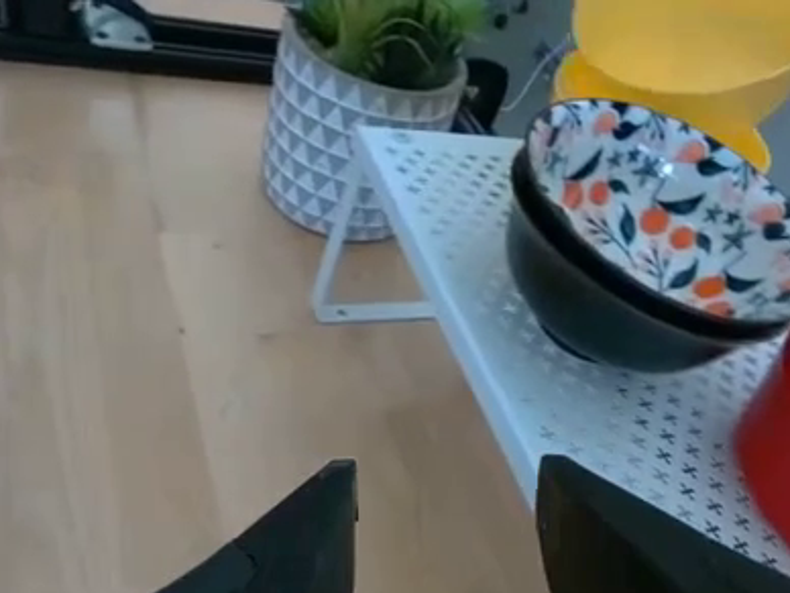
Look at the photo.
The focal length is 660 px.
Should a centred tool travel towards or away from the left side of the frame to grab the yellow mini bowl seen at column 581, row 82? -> away from
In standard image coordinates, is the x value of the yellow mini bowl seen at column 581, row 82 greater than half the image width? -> yes
